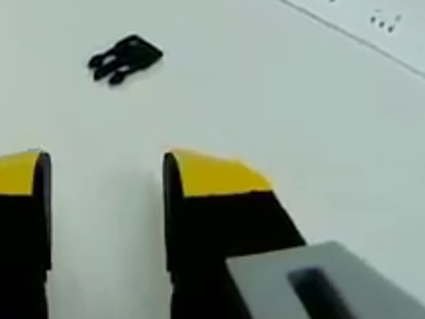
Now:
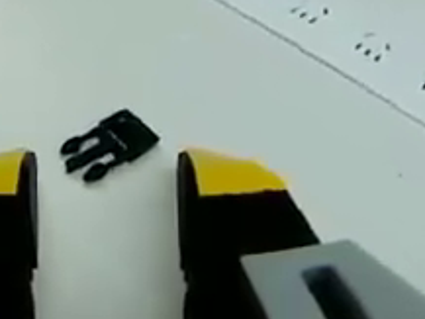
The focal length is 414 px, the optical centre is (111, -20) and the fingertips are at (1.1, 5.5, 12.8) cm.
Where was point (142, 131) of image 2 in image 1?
[149, 49]
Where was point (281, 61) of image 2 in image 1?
[254, 3]
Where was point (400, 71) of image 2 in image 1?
[359, 11]
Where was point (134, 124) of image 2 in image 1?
[142, 45]
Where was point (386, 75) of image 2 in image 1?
[348, 14]
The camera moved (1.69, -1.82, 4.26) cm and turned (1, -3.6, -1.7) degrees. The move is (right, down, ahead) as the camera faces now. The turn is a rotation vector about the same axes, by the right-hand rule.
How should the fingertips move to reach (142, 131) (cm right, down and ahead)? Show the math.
Match in image 1: (149, 49)
Lens distortion: too large to triangulate
Estimated depth ≈ 14.4 cm
Right of the camera ≈ 1.1 cm
Down from the camera ≈ 5.5 cm
Offset = (right, down, depth) - fingertips = (1.1, 5.5, 14.4) - (1.1, 5.5, 12.8) = (0.0, 0.0, 1.6) cm
If I closed now, would that point be between the fingertips? no
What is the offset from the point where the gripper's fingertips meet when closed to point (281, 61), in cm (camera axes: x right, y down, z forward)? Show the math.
Match in image 1: (254, 3)
Lens distortion: too large to triangulate
Estimated depth ≈ 17.7 cm
Right of the camera ≈ 7.8 cm
Down from the camera ≈ 3.7 cm
Offset = (right, down, depth) - fingertips = (7.8, 3.7, 17.7) - (1.1, 5.5, 12.8) = (6.7, -1.8, 4.9) cm
If I closed now, would that point be between the fingertips? no
